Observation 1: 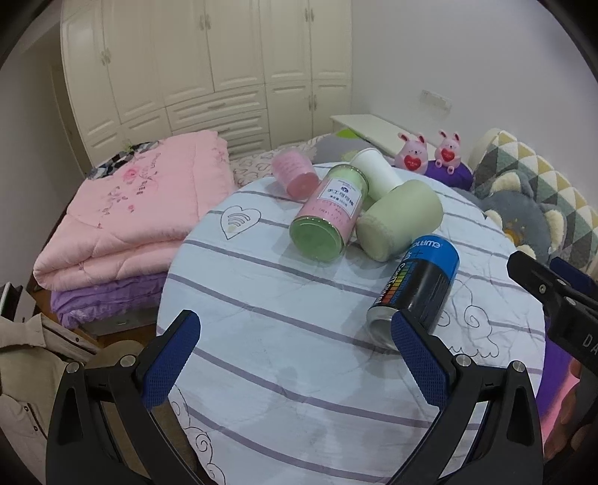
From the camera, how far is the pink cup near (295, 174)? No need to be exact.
Along the camera's viewing axis, the pink cup near (295, 174) is 33 cm out.
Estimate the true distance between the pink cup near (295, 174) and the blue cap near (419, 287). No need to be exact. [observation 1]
A string stretched from the pink cup near (295, 174) to the blue cap near (419, 287) would measure 23 cm.
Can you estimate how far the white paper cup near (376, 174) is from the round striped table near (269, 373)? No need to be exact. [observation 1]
The round striped table near (269, 373) and the white paper cup near (376, 174) sit about 29 cm from each other.
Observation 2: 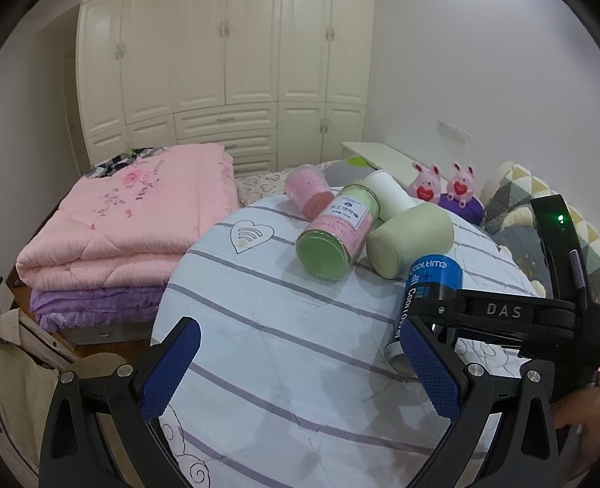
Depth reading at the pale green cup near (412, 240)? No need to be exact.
Relative to the camera, the pale green cup near (412, 240) sits at a depth of 24 cm.
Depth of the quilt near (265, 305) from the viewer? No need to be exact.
The range from the camera to the quilt near (265, 305) is 24 cm.
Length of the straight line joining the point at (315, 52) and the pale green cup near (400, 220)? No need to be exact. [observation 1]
A straight line from the point at (315, 52) to the pale green cup near (400, 220) would be 191 cm long.
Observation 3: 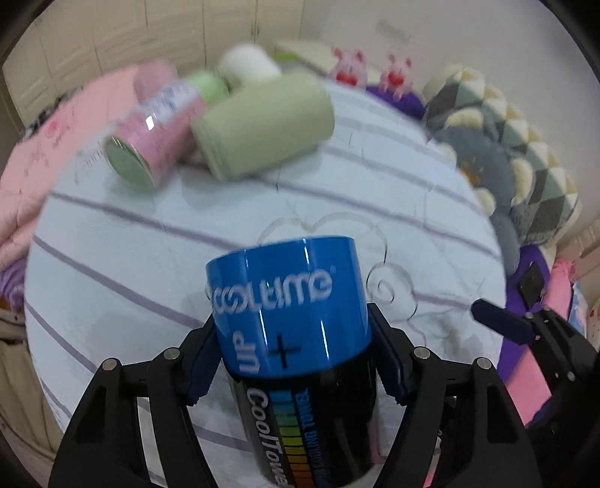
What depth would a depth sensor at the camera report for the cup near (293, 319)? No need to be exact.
The cup near (293, 319) lies at roughly 7 cm from the camera.
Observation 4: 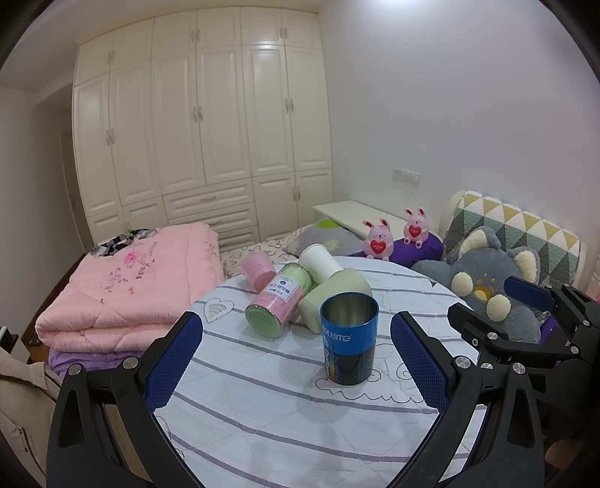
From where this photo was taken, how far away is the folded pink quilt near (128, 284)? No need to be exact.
The distance between the lens and the folded pink quilt near (128, 284) is 77 cm.
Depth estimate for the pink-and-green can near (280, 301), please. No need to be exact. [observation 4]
The pink-and-green can near (280, 301) sits 34 cm from the camera.
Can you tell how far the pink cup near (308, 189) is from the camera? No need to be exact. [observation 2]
The photo places the pink cup near (308, 189) at a depth of 34 cm.
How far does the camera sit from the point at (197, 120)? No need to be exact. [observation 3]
The distance between the lens and the point at (197, 120) is 14 cm.
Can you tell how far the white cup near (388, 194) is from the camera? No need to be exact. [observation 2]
The z-distance from the camera to the white cup near (388, 194) is 33 cm.
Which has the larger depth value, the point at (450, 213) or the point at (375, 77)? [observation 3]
Looking at the point at (450, 213) and the point at (375, 77), the one further back is the point at (375, 77).
